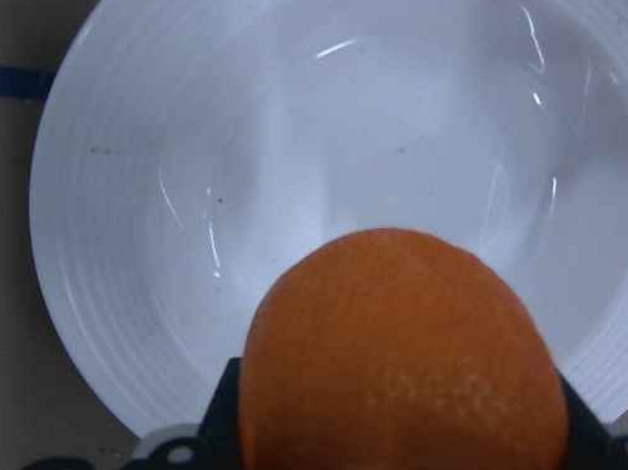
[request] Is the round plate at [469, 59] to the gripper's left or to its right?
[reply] right
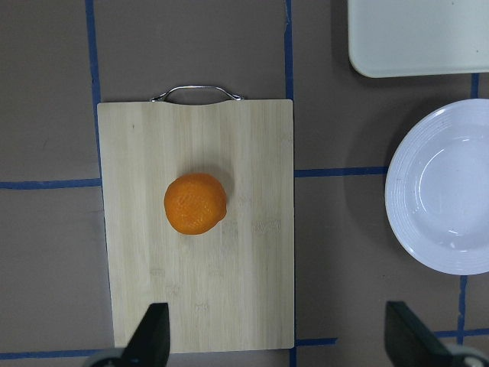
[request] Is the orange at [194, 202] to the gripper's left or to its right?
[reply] left
